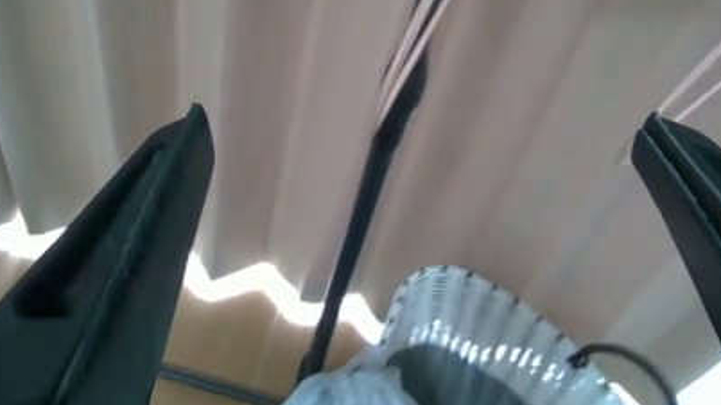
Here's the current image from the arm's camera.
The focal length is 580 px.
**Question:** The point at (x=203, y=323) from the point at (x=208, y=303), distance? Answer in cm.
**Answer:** Approx. 4.0 centimetres.

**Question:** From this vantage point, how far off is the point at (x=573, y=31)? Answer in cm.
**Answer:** Approx. 74.7 centimetres.

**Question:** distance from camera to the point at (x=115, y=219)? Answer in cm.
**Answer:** Approx. 14.5 centimetres.

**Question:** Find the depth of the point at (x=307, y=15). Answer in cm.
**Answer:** Approx. 75.7 centimetres.

